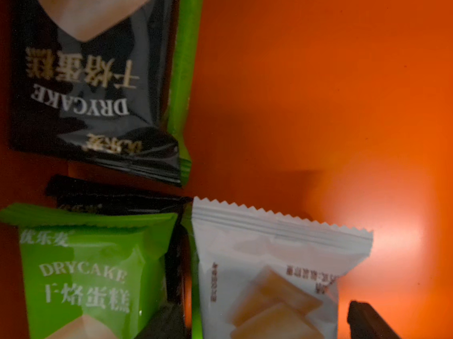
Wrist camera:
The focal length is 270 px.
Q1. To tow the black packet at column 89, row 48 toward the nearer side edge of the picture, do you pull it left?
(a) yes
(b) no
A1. a

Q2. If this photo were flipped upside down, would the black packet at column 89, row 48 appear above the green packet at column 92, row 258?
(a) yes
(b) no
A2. b

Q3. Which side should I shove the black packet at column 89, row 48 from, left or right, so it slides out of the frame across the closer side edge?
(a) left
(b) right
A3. b

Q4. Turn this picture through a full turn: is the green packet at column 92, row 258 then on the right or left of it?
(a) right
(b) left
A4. b

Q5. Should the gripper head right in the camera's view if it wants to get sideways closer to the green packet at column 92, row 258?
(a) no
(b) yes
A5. a

